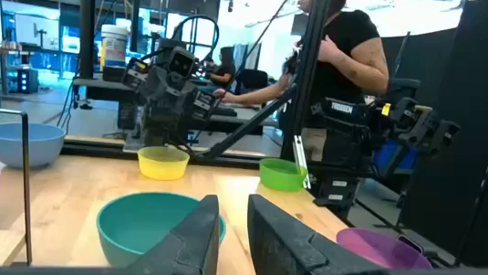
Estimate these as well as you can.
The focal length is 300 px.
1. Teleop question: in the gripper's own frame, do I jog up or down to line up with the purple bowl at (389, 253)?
down
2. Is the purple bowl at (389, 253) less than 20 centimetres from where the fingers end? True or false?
false
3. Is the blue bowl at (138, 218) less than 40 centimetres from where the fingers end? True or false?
true
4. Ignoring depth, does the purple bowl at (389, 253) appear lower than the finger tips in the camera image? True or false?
true
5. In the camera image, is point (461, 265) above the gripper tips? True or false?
false
